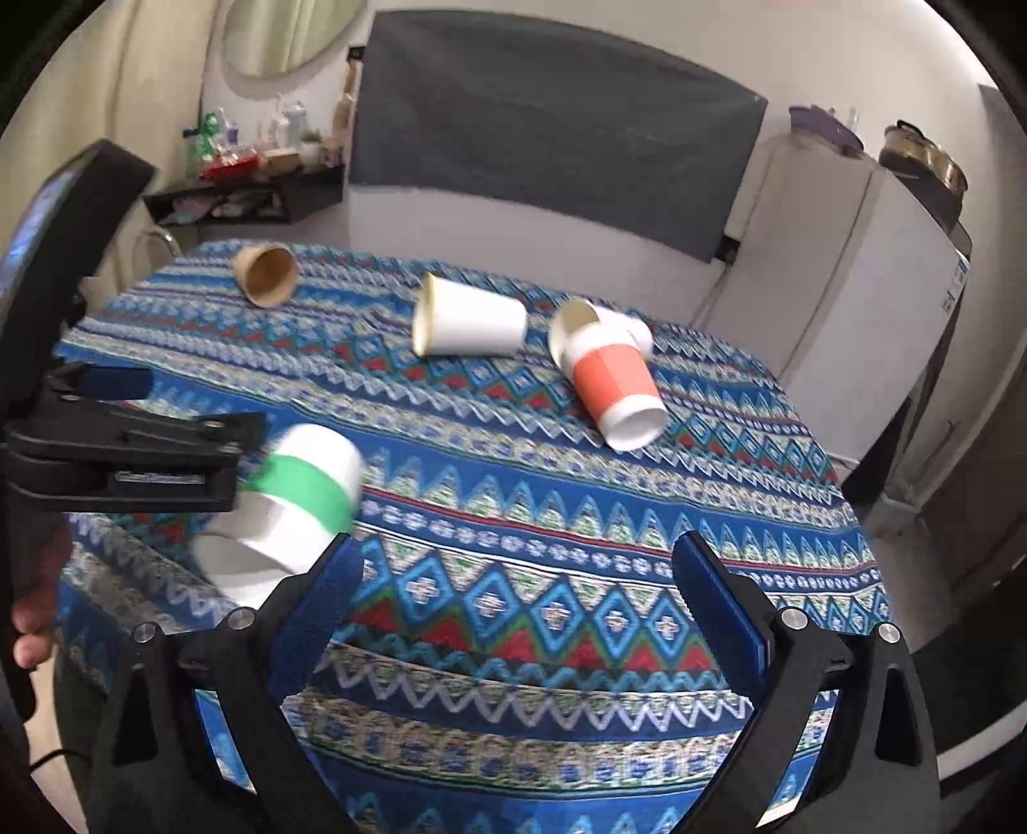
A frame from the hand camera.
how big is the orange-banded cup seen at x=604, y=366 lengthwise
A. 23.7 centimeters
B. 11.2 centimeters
B
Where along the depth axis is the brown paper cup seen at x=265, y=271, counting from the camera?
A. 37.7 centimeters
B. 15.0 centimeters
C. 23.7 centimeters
A
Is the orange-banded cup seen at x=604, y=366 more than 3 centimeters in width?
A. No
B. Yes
B
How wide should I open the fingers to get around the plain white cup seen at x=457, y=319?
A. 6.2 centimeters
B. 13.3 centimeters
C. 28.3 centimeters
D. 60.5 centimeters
A
